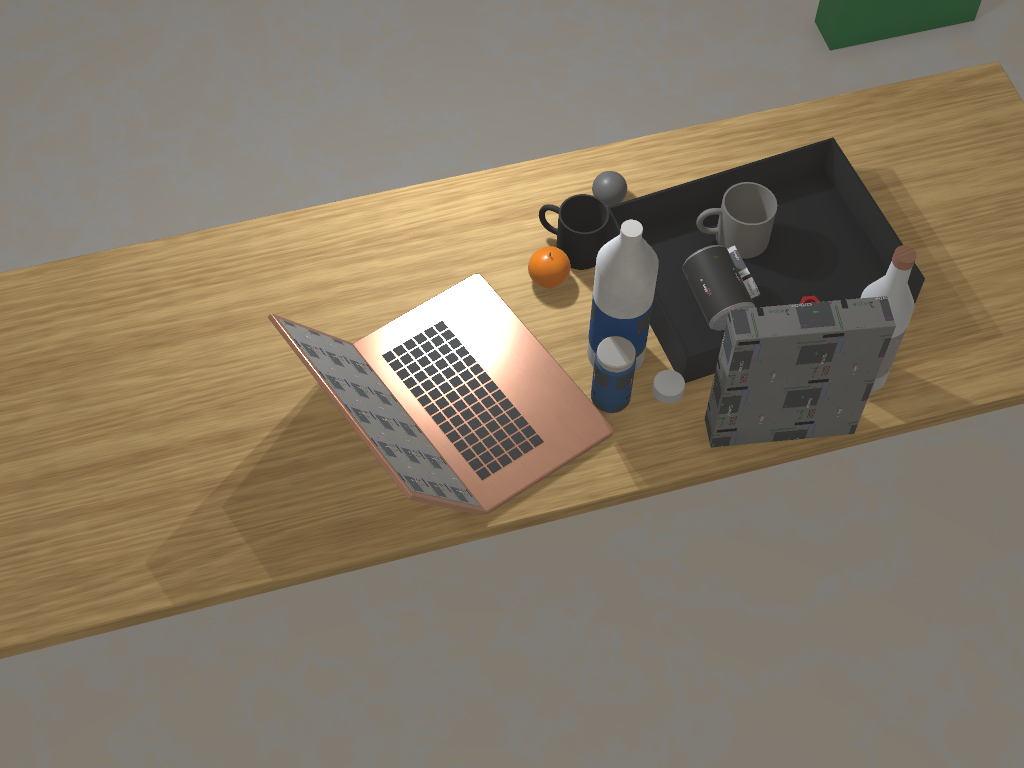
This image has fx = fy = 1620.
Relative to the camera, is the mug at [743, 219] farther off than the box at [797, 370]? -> Yes
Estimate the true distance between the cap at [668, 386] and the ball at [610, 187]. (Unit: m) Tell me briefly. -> 0.36 metres
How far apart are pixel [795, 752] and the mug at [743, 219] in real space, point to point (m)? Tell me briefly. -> Around 0.95 metres.
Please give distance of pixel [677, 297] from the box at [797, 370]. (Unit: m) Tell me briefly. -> About 0.35 metres, straight-line.
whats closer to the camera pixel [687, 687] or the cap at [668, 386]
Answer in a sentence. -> It's the cap at [668, 386].
